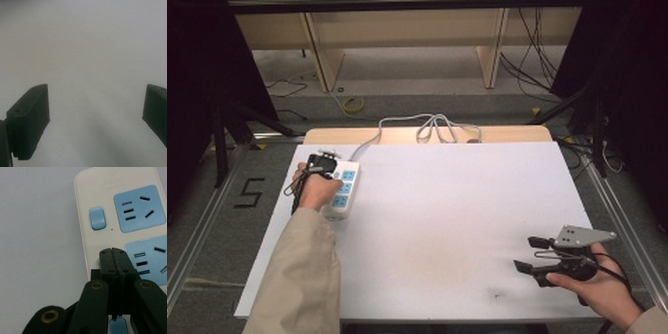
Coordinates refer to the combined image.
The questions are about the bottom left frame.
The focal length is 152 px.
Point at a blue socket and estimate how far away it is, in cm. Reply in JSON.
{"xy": [154, 259], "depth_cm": 10.6}
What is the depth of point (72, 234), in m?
0.15
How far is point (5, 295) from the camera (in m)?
0.15
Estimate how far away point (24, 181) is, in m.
0.18
